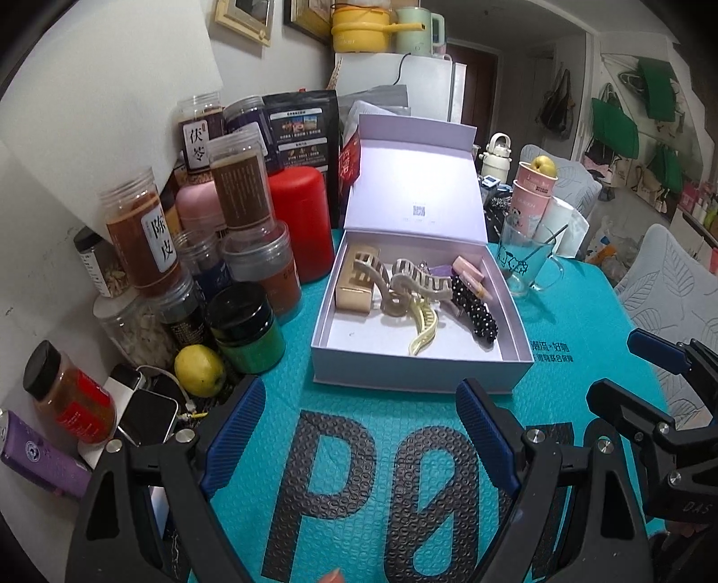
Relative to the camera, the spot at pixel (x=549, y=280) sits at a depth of 41.6 cm.
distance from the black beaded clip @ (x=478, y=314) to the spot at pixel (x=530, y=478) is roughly 28.3 cm
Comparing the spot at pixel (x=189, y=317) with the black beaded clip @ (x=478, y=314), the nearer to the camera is the spot at pixel (x=189, y=317).
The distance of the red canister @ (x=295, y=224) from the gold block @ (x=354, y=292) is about 11.4 cm.
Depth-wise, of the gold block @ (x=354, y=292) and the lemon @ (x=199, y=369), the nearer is the lemon.
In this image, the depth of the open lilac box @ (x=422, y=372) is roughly 24.8 cm.
